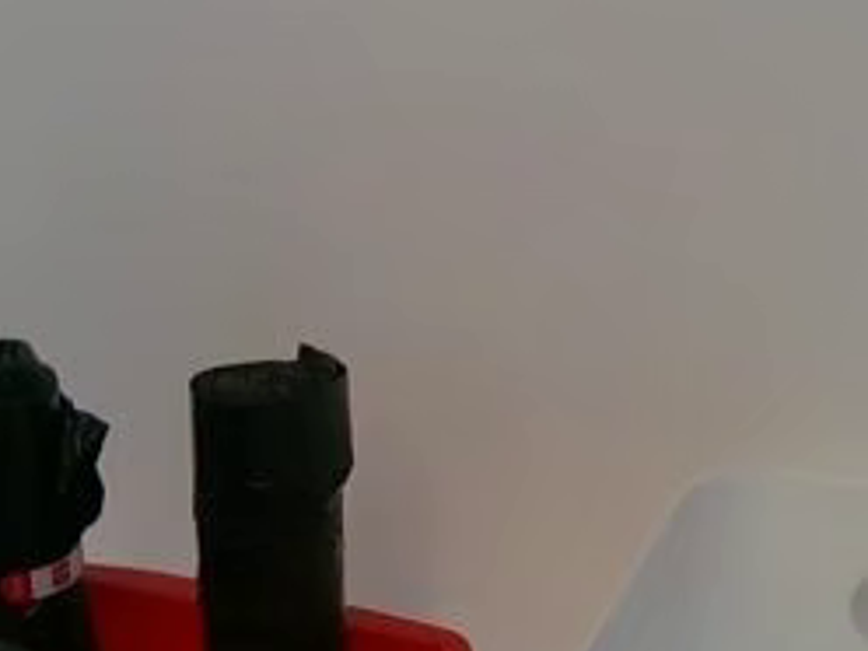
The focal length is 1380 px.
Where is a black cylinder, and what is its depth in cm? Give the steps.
Location: (274, 456)
Edge pixels: (200, 606), (340, 600)
Apparent span = √((340 − 200)² + (606 − 600)²) = 140 px
Real span ≈ 4.2 cm
Depth = focal length × real span / apparent span = 1380 × 4.2 / 140 = 41.4 cm
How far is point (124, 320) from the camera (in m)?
0.566
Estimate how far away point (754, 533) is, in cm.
46.3
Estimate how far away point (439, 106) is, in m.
0.497
